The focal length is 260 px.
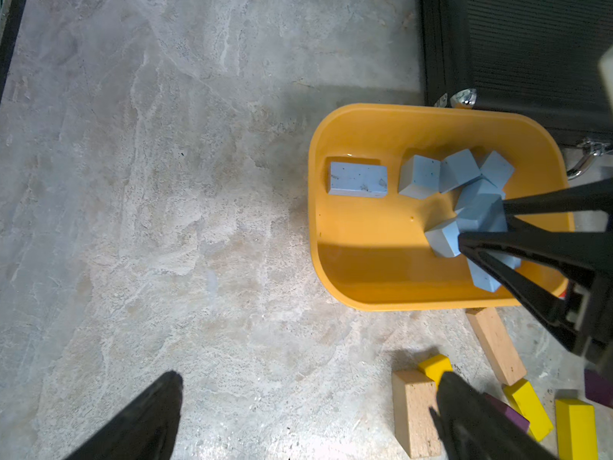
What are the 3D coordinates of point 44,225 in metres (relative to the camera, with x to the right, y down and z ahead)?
(-0.242, -0.004, 0.240)

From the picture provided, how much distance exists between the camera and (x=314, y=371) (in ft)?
0.825

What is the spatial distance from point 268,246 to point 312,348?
105 millimetres

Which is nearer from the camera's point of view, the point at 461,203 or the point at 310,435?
the point at 310,435

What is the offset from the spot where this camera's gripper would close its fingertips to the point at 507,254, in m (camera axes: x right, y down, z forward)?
(0.121, -0.038, 0.060)

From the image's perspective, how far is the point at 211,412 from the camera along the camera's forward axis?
0.773ft

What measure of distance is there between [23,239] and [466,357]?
44.5cm

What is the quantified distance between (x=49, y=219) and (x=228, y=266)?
16.7 centimetres

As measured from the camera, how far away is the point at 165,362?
0.237 m

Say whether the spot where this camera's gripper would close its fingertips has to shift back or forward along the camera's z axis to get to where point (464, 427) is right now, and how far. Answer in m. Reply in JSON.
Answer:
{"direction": "back", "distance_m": 0.017}

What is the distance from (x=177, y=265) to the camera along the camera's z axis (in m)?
0.249

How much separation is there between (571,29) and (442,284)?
0.926ft

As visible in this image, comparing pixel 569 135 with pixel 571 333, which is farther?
pixel 569 135

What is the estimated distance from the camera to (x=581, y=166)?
307 millimetres

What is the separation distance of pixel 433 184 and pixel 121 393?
0.344m

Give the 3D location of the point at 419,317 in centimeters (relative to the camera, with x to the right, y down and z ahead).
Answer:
(12.0, 8.7, 27.2)

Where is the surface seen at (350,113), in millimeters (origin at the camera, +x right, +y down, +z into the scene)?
(38, -94, 225)

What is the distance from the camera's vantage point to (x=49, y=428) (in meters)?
0.219

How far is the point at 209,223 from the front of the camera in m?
0.259

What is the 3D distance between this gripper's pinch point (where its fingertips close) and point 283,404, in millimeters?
183

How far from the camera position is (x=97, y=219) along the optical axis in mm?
246

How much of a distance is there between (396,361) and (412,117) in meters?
0.225

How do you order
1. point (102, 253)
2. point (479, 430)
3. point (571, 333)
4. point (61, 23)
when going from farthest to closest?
point (61, 23), point (102, 253), point (571, 333), point (479, 430)

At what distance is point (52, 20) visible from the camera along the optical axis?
26.8 cm

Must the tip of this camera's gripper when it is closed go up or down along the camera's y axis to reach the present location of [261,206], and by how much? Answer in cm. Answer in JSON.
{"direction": "up", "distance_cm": 7.4}

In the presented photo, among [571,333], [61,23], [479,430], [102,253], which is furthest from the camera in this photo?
[61,23]

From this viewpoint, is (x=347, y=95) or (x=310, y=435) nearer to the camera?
(x=310, y=435)
